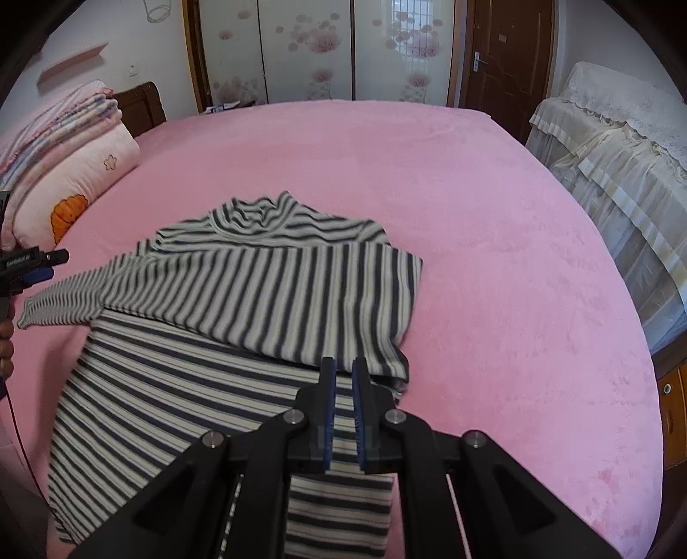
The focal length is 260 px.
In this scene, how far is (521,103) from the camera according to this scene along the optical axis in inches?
61.94

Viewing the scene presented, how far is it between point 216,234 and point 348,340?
0.25 m

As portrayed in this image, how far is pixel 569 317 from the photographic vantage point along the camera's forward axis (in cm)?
24.2

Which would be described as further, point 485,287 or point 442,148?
point 442,148

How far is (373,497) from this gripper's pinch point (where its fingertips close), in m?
0.12

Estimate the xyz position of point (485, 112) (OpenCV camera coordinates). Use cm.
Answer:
(135.2, -175.7, 179.1)

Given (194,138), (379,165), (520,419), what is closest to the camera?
(520,419)

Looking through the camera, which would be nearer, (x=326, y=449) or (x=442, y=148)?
(x=326, y=449)

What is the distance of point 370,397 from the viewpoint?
91mm

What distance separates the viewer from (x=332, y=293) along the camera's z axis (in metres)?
0.27

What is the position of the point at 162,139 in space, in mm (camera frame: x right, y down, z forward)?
(-960, -828, 953)

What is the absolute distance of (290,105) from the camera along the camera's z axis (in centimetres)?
103.8

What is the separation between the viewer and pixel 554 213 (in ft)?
1.25

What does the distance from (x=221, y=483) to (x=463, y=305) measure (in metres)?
0.27

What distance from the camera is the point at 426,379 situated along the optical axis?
0.22 meters

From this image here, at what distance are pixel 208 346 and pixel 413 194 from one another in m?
0.37

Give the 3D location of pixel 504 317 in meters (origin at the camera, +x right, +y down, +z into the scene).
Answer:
(0.175, 0.024, 0.250)

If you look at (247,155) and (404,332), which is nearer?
(404,332)

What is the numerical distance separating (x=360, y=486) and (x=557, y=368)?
0.755 ft

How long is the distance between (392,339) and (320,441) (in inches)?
6.47

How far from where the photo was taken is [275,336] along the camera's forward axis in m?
0.24

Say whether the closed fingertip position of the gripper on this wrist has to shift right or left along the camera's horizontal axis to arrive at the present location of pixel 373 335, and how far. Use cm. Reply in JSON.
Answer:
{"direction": "right", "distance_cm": 2.5}

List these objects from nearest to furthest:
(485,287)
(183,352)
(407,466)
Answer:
(407,466) → (183,352) → (485,287)

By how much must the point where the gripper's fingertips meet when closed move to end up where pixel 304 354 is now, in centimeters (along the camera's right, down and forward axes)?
(-3.7, 1.5, 9.8)

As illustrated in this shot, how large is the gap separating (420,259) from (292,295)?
6.04 inches

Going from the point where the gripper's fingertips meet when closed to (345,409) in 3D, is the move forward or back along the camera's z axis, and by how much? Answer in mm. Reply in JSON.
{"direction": "forward", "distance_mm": 69}

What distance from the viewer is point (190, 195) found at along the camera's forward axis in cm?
46.0
